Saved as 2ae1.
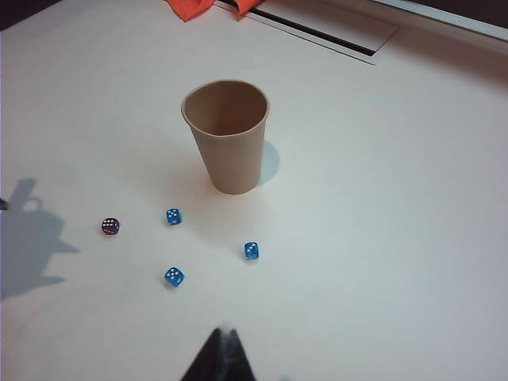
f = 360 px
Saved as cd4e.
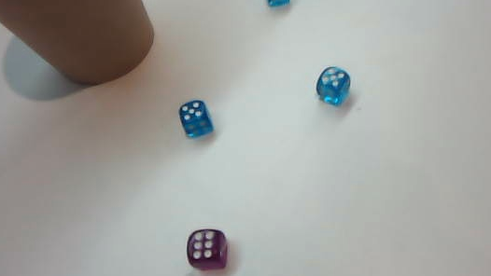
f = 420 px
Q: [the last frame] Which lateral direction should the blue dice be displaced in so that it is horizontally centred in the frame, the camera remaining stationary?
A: Left
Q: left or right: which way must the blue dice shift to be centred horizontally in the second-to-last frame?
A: Right
